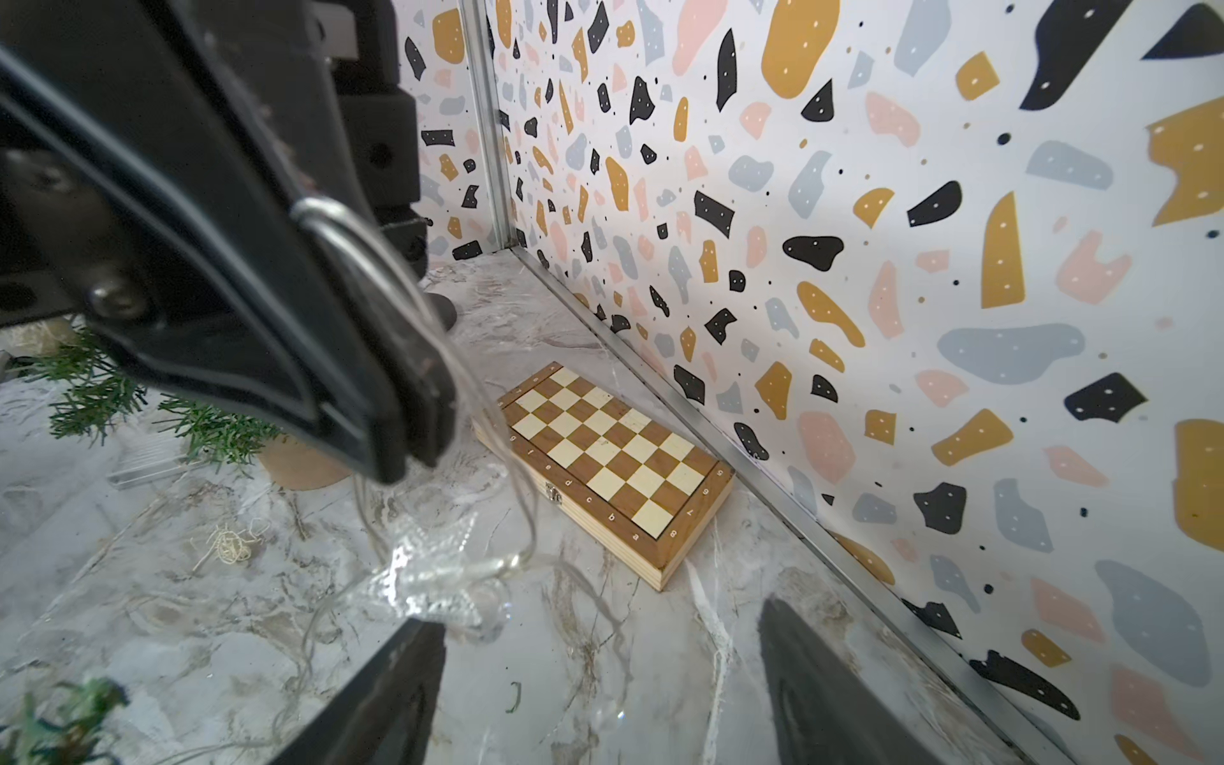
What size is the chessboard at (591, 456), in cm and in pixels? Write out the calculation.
Actual span ≈ 23.9 cm
Edge pixels: (505, 395), (700, 533)
Span in pixels = √((700 - 505)² + (533 - 395)²) = 239 px
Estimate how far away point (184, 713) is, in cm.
28.7
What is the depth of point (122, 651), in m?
0.31
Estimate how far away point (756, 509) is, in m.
0.40
